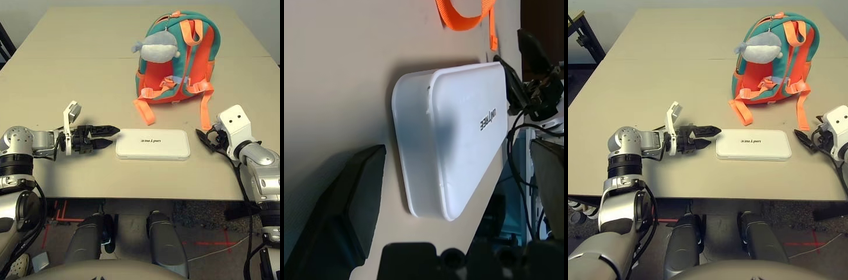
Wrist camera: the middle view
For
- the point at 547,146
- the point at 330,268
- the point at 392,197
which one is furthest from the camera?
the point at 392,197

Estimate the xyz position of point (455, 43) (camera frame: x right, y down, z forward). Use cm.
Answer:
(2.6, -8.2, 21.3)

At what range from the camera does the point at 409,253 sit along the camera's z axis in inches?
2.50

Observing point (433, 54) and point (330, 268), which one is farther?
point (433, 54)

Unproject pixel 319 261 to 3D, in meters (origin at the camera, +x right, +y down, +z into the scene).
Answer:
(-0.028, 0.033, 0.069)

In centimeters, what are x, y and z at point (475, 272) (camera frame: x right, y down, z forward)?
(1.2, 3.0, 5.7)

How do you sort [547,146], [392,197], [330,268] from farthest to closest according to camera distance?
[392,197], [547,146], [330,268]

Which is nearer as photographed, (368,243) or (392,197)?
(368,243)

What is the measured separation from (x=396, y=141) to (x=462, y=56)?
0.130m

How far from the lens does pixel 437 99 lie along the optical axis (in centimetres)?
12.4

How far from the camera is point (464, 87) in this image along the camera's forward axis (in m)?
0.159

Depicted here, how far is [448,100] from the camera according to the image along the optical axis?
13.6cm

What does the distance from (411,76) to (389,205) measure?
0.233 ft

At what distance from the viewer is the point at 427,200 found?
142mm

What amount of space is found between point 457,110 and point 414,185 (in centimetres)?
5.0

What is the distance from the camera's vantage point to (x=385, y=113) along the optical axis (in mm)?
132

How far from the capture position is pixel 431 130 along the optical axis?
126 mm

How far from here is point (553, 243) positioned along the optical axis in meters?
0.061

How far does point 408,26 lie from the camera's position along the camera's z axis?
0.146 meters

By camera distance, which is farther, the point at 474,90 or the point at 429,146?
the point at 474,90

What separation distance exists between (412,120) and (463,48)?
13.6 cm

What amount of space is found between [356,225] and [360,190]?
12 mm

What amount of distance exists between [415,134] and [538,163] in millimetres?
61
